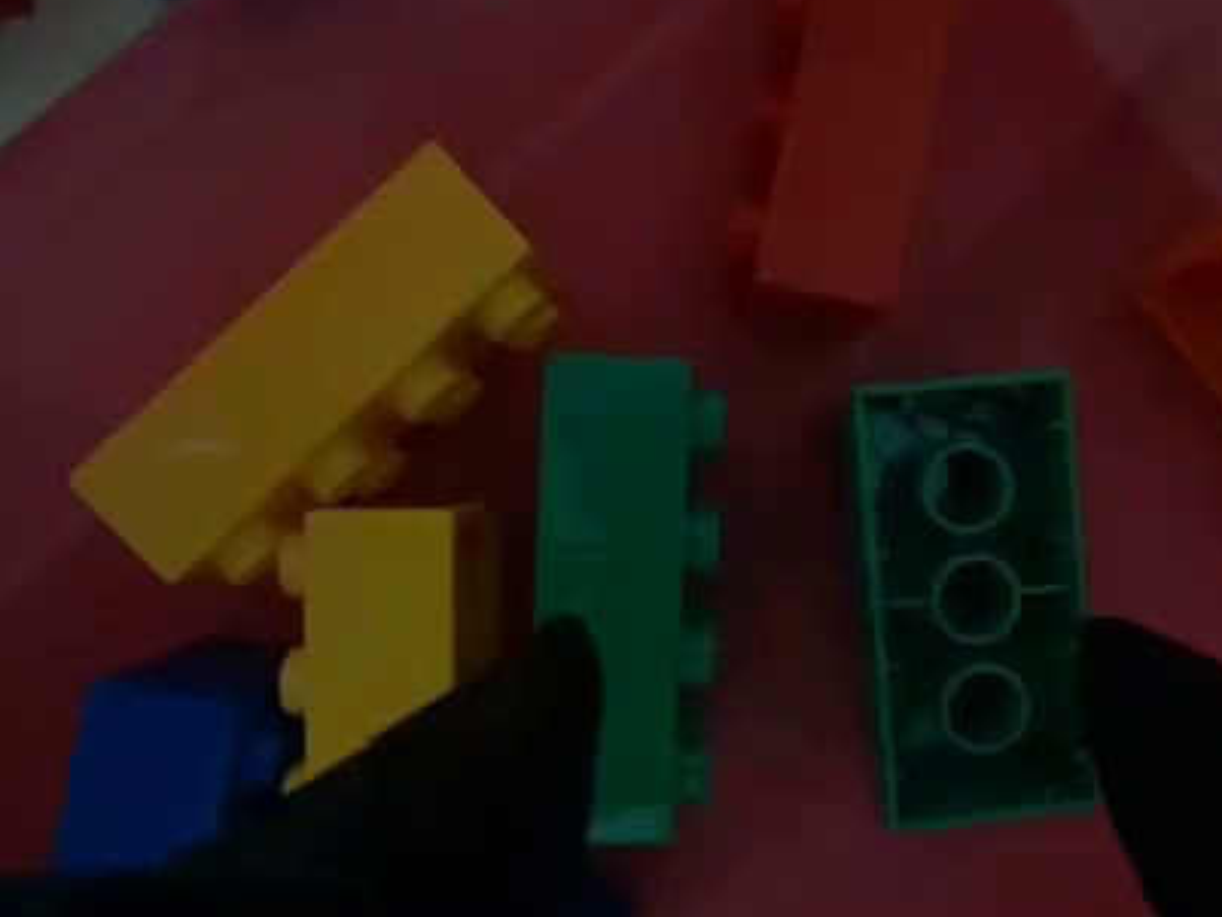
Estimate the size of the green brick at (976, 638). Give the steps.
True size ≈ 6.4 cm
Opposite edges: (958, 382), (990, 820)
Apparent size = √((990 − 958)² + (820 − 382)²) = 439 px
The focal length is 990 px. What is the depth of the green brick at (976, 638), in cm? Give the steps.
Distance = focal length × true size ÷ apparent size = 990 × 6.4 ÷ 439 = 14.4 cm
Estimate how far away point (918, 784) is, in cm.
14.7
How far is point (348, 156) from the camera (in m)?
0.158
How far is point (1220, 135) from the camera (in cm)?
16.9
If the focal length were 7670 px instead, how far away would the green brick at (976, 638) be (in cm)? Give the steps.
Distance = focal length × true size ÷ apparent size = 7670 × 6.4 ÷ 439 = 111.8 cm
